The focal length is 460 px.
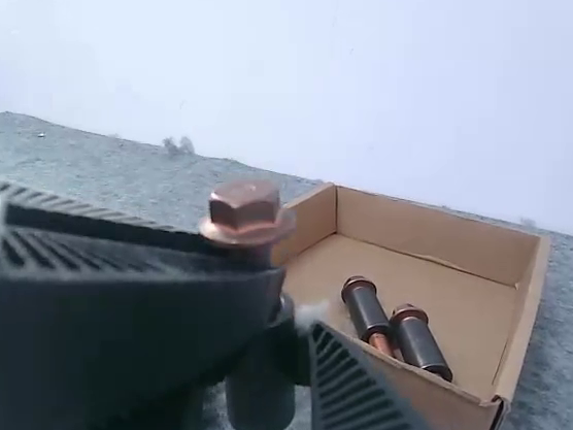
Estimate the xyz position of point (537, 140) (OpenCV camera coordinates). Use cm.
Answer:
(20.1, -5.9, 37.3)

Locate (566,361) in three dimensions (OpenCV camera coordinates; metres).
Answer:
(0.145, 0.076, 0.239)

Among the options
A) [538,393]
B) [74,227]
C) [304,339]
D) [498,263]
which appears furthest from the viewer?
[498,263]

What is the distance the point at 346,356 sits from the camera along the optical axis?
10.1cm

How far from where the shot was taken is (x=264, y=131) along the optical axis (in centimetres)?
47.6

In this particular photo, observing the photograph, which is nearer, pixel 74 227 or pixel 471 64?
pixel 74 227

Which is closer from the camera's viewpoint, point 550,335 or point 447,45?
point 550,335

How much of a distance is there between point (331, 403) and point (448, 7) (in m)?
0.362

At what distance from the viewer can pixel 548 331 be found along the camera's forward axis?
0.860 feet

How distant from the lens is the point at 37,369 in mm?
51

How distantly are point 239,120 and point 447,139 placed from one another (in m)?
0.208

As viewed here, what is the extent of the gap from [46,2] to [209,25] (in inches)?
8.67

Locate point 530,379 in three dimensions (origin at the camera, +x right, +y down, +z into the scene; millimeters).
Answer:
(119, 81, 226)

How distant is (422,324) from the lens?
0.232 m

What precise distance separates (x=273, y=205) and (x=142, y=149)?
1.510 ft

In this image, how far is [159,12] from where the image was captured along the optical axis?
18.89 inches

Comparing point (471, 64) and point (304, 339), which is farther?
point (471, 64)

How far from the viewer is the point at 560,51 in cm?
34.5

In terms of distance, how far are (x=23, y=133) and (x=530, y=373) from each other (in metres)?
0.580

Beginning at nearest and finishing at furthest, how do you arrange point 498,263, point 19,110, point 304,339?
1. point 304,339
2. point 498,263
3. point 19,110

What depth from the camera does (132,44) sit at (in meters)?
0.508

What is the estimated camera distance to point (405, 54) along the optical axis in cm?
39.3

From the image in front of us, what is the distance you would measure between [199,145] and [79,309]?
1.564 ft
